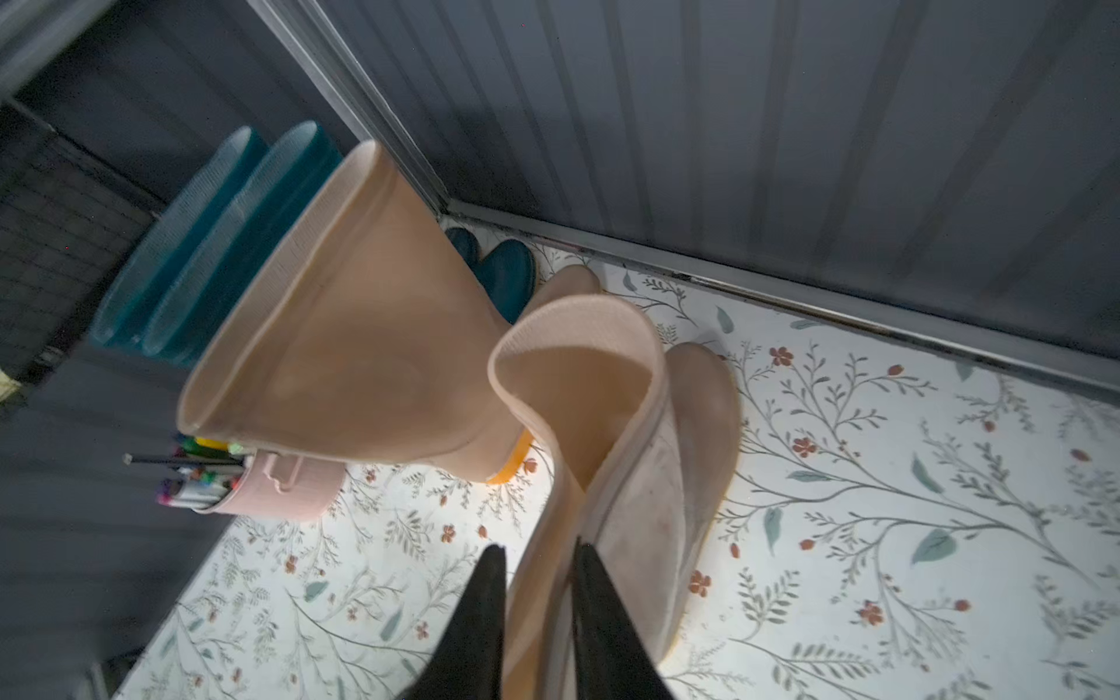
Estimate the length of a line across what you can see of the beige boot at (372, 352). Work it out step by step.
Physical span ≈ 25.4 cm
Endpoints: (259, 273), (522, 457)
Span in the image = √((522 − 259)² + (457 − 273)²) = 321 px
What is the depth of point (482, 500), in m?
0.398
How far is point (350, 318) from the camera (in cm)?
22.5
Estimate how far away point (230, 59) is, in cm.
41.7
